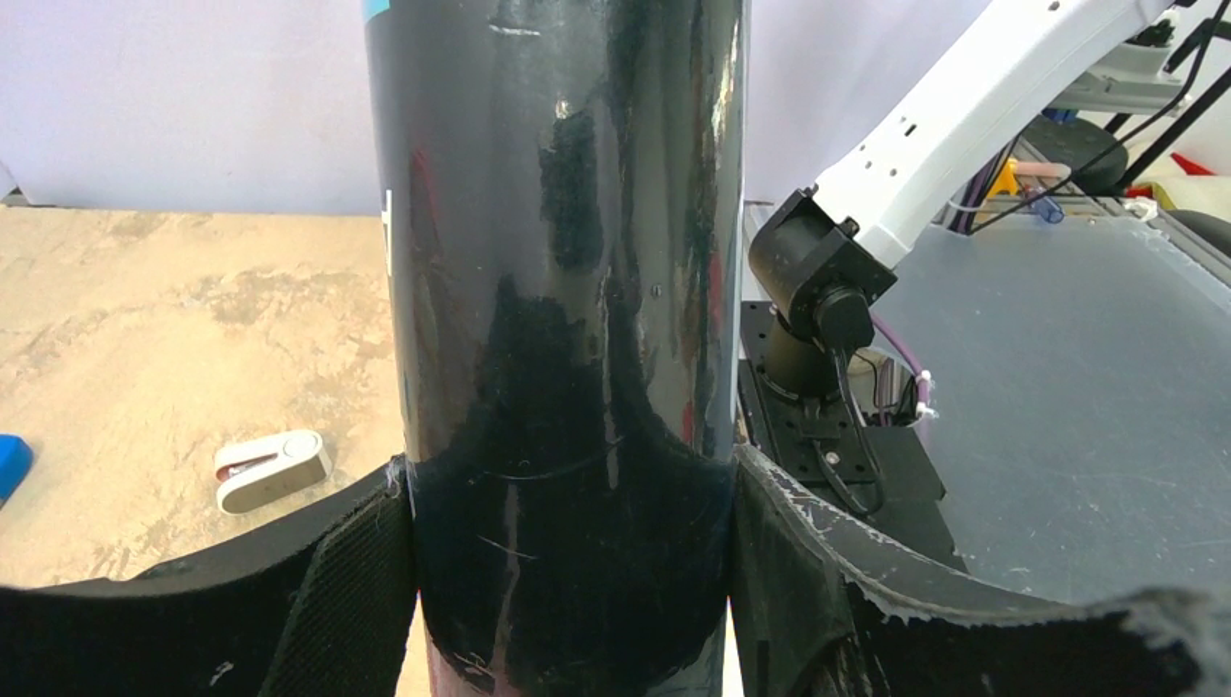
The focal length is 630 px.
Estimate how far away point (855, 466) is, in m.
0.429
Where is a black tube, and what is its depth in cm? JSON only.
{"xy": [558, 108], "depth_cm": 8.2}
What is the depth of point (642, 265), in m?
0.090
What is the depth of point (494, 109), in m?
0.082
